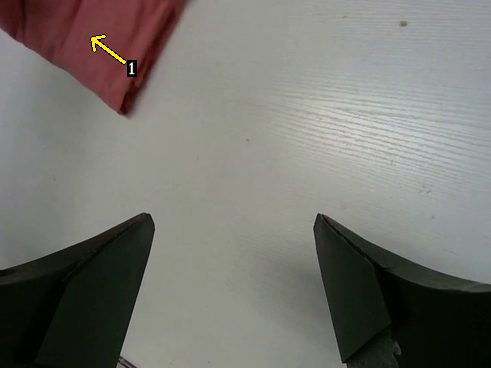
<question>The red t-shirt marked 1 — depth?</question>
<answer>409 millimeters or so.</answer>
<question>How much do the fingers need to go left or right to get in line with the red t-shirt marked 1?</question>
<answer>About 207 millimeters to the left.</answer>
